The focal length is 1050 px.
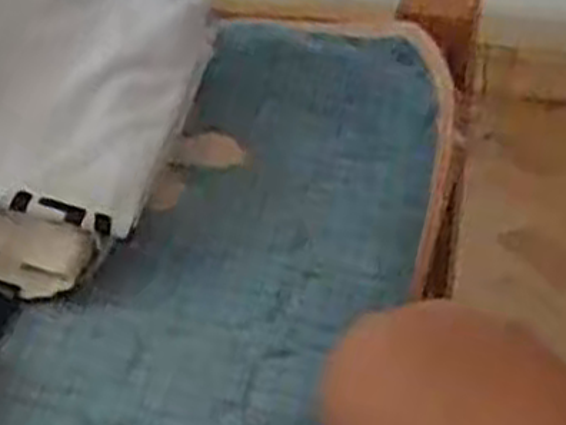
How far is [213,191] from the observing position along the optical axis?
77.1 centimetres

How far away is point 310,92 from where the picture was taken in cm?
86.3

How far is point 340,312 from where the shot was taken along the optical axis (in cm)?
66.5

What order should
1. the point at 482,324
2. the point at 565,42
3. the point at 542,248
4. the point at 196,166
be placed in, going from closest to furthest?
the point at 482,324 < the point at 196,166 < the point at 542,248 < the point at 565,42

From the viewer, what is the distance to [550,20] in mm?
1913

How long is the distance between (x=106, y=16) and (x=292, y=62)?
167mm

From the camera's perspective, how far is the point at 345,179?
2.598ft

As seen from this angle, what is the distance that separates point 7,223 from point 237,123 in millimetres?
229

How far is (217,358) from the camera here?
632 mm

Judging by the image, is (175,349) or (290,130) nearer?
(175,349)

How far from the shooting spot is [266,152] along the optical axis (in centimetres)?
82.0

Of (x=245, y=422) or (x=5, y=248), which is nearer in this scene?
(x=245, y=422)

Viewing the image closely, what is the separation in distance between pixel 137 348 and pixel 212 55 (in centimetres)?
28.2

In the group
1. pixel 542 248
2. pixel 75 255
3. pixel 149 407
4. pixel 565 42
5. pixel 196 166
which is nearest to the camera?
pixel 149 407

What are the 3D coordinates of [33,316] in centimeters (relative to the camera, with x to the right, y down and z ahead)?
(-15.8, 6.6, 66.7)

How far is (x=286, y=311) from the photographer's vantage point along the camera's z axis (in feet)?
2.187

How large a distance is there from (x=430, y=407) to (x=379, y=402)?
0.026m

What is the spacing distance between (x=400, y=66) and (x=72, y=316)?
0.370 meters

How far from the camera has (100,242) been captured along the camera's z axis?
668 millimetres

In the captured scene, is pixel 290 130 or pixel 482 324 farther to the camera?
pixel 290 130

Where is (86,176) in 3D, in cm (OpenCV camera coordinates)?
(-14.4, -2.6, 76.5)

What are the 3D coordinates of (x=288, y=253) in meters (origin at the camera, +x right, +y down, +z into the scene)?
(0.003, 0.028, 0.722)

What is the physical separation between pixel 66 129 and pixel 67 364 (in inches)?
8.01
